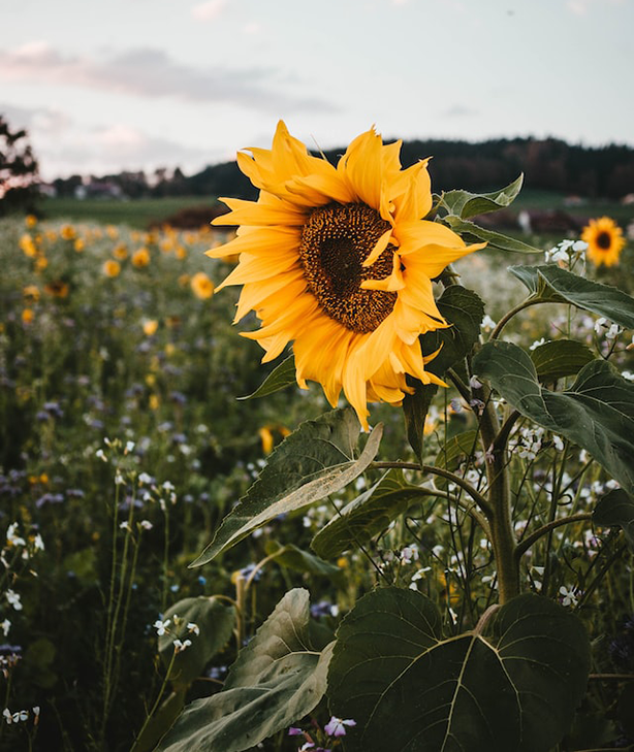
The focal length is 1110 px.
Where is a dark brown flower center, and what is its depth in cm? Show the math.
Position in the image: (345, 264)
Edges: (333, 203), (363, 332)
Apparent size = √((363 - 333)² + (332 - 203)²) = 132 px
Physical size ≈ 9.8 cm
Distance from the camera = focal length × physical size / apparent size = 1110 × 9.8 / 132 = 82.4 cm
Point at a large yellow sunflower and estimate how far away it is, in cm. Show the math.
Position in the image: (340, 264)
Edges: (280, 122), (383, 400)
Apparent size = √((383 - 280)² + (400 - 122)²) = 296 px
Physical size ≈ 21.5 cm
Distance from the camera = focal length × physical size / apparent size = 1110 × 21.5 / 296 = 80.6 cm
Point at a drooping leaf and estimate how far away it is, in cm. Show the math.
Position in the image: (298, 476)
Edges: (191, 564), (379, 424)
Apparent size = √((379 - 191)² + (564 - 424)²) = 234 px
Physical size ≈ 17.0 cm
Distance from the camera = focal length × physical size / apparent size = 1110 × 17.0 / 234 = 80.6 cm
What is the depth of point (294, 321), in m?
0.835
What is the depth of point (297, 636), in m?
0.894
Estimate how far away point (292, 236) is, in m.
0.838
